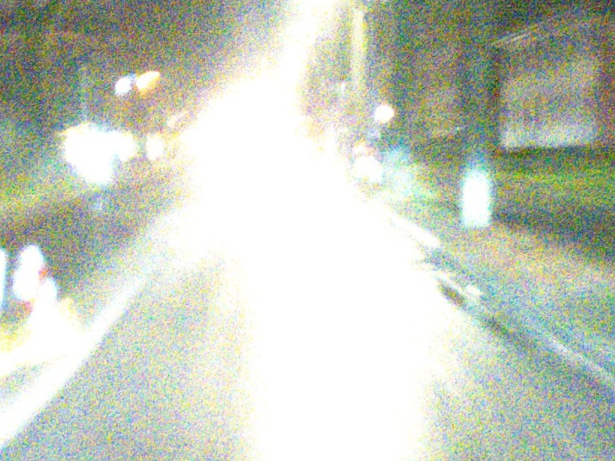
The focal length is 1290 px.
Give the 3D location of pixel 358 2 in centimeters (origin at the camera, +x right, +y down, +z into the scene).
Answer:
(158, -680, 4005)

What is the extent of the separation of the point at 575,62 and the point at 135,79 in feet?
75.4

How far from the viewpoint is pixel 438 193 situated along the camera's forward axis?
26.3 meters

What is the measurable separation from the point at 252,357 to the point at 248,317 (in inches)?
74.6

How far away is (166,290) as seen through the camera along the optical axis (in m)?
12.0

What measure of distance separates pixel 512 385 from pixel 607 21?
5444 cm

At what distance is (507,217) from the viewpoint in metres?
18.4

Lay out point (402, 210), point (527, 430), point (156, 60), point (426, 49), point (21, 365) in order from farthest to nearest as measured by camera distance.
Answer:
point (156, 60), point (426, 49), point (402, 210), point (21, 365), point (527, 430)

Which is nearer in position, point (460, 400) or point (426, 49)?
point (460, 400)

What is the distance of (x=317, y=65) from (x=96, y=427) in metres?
59.1

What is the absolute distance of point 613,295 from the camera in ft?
36.4

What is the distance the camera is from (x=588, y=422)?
691 cm

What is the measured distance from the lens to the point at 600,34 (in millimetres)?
59795

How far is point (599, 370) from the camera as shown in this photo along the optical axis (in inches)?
327

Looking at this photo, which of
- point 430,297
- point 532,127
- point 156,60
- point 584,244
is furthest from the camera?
point 532,127

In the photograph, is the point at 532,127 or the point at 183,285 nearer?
the point at 183,285

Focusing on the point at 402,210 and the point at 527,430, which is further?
the point at 402,210

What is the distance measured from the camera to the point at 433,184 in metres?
28.4

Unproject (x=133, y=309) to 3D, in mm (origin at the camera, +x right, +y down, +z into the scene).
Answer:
(-1455, 632, 10909)

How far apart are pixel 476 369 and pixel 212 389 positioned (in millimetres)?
1719

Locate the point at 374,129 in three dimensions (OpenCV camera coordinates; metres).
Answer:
(1.78, -2.57, 34.40)

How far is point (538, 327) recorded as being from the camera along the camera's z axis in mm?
10126

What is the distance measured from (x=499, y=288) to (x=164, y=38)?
58.2 m
